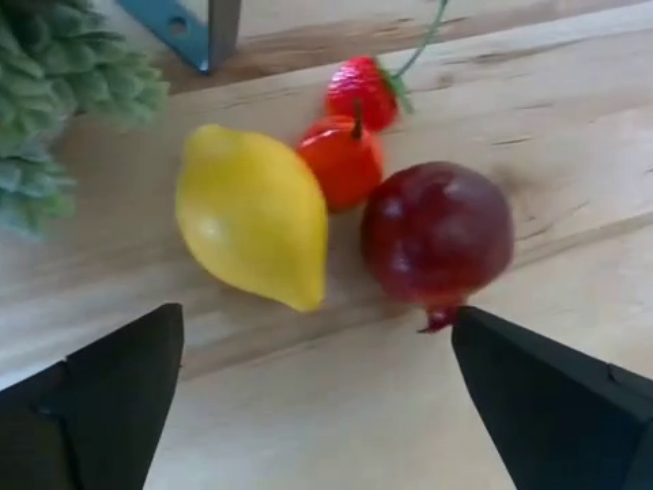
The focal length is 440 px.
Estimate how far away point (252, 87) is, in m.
0.171
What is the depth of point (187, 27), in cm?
16.7
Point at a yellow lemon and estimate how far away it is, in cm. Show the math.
Position in the image: (250, 202)
Edge pixels: (175, 203), (326, 230)
Size in pixels = √((326 − 175)² + (230 − 203)²) = 153 px
Actual size ≈ 4.8 cm
Depth = focal length × actual size / size in pixels = 440 × 4.8 / 153 = 13.8 cm
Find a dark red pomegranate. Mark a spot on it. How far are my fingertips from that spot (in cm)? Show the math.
Where the fingertips would meet: at (317, 326), depth ≈ 11.0 cm
Dark red pomegranate: at (438, 233), depth ≈ 13.3 cm
Forward = object depth − fingertip depth = 13.3 − 11.0 = 2.3 cm
Right of the fingertips ≈ 3.9 cm
Down from the fingertips ≈ -2.4 cm
Distance = √(forward² + right² + down²) = √(2.3² + 3.9² + (-2.4)²) = 5.1 cm
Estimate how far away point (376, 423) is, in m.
0.174
